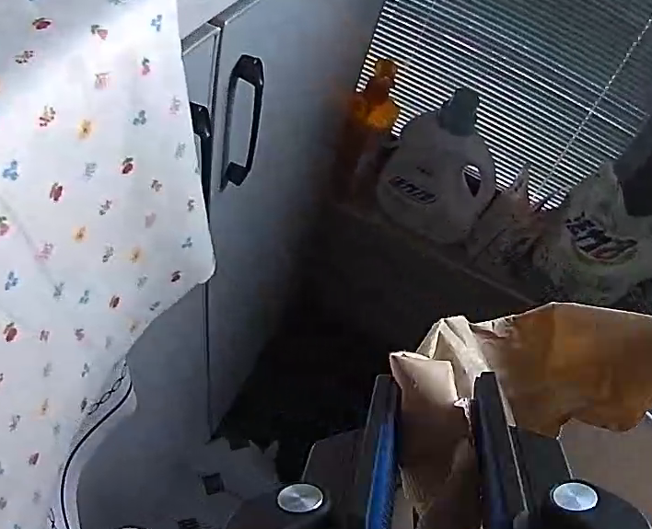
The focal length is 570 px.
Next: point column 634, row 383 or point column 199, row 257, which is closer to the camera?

Closer: point column 634, row 383

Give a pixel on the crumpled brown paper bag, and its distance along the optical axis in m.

column 580, row 373, 0.133 m

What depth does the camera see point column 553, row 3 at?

About 0.634 m.

